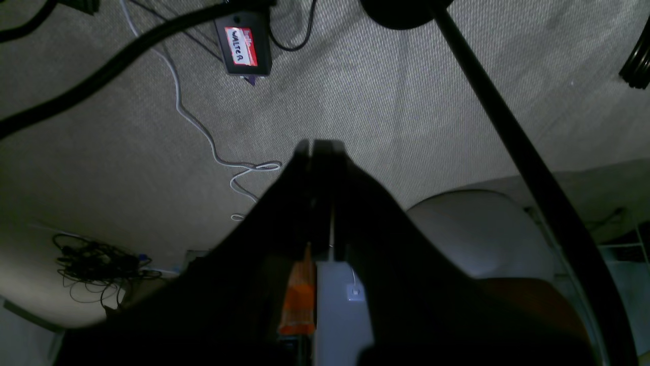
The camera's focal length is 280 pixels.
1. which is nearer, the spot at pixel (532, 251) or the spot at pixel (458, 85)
the spot at pixel (458, 85)
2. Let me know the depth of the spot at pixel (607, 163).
100.5 centimeters
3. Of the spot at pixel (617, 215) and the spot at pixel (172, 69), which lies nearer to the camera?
the spot at pixel (172, 69)
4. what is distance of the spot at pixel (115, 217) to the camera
125.9 centimeters
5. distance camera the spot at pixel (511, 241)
100.6 centimeters
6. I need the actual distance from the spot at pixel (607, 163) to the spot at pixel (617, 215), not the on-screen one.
56.3 centimeters
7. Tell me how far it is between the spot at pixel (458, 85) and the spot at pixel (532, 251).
69.5 centimeters
